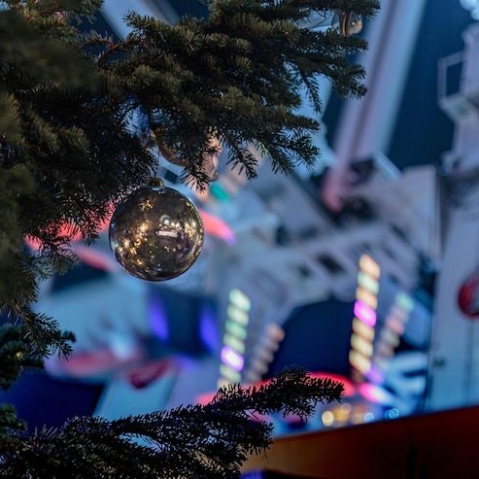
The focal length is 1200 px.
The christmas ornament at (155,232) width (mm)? Roughly 79 millimetres.
